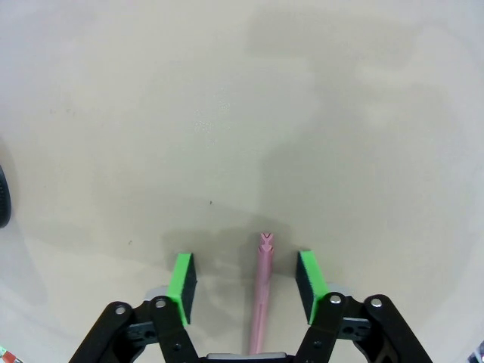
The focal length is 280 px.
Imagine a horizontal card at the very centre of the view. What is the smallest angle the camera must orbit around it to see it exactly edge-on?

68°

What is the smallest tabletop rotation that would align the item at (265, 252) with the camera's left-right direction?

88°

